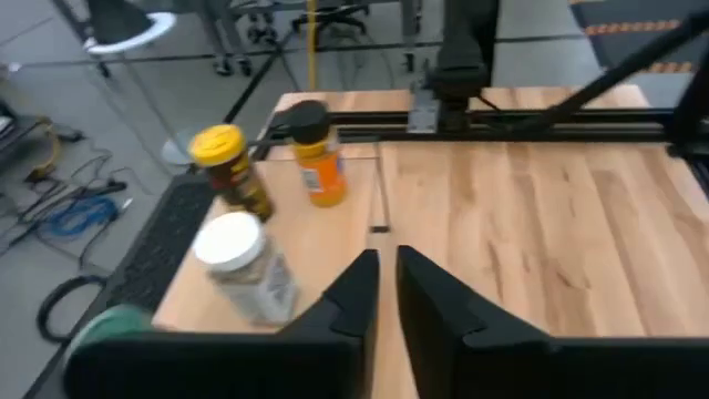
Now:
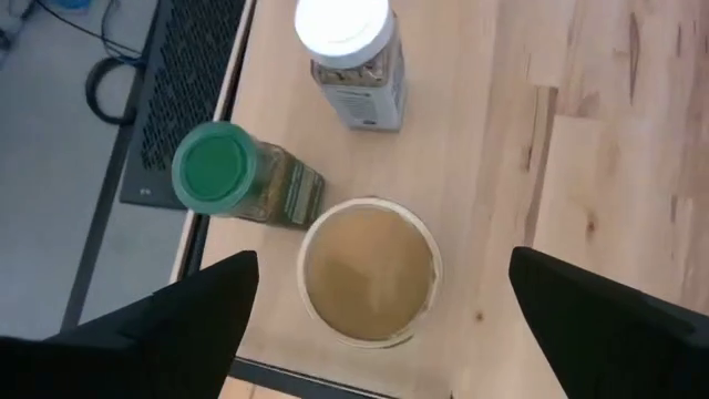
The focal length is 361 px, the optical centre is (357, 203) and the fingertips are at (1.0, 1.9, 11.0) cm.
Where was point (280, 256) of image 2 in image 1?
out of view
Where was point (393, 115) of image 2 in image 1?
[274, 308]
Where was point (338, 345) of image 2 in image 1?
out of view
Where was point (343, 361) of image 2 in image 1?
out of view
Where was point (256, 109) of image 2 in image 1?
[176, 317]
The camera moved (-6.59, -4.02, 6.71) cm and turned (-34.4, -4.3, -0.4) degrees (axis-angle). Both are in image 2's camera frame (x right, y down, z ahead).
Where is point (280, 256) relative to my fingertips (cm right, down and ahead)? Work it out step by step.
Same point in image 1: out of view, so can't triangulate
Estimated depth ≈ 26.6 cm
Right of the camera = (x − centre x) × depth ÷ focal length = (280 − 357) × 26.6 ÷ 361 = -5.7 cm
Down from the camera = (y − centre y) × depth ÷ focal length = (256 − 203) × 26.6 ÷ 361 = 3.9 cm
Offset = (right, down, depth) − fingertips = (-5.7, 3.9, 26.6) − (1.0, 1.9, 11.0) = (-6.7, 2.0, 15.6) cm
Would the fingertips close on that exact spot? no
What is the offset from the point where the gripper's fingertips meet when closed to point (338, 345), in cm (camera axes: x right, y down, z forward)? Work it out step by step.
Same point in image 1: out of view, so can't triangulate
Estimated depth ≈ 24.7 cm
Right of the camera = (x − centre x) × depth ÷ focal length = (338 − 357) × 24.7 ÷ 361 = -1.3 cm
Down from the camera = (y − centre y) × depth ÷ focal length = (345 − 203) × 24.7 ÷ 361 = 9.7 cm
Offset = (right, down, depth) − fingertips = (-1.3, 9.7, 24.7) − (1.0, 1.9, 11.0) = (-2.3, 7.8, 13.7) cm
Would the fingertips close on that exact spot? no
